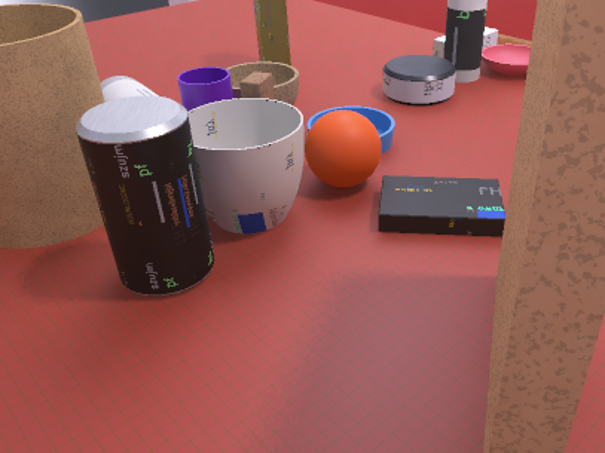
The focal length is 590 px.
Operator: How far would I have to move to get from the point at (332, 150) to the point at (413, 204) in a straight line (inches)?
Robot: 3
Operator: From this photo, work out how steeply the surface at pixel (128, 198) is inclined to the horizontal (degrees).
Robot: 90
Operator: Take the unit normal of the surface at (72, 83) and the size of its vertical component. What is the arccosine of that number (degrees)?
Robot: 90
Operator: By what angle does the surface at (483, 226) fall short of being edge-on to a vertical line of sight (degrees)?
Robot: 2
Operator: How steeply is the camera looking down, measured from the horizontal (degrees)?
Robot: 33
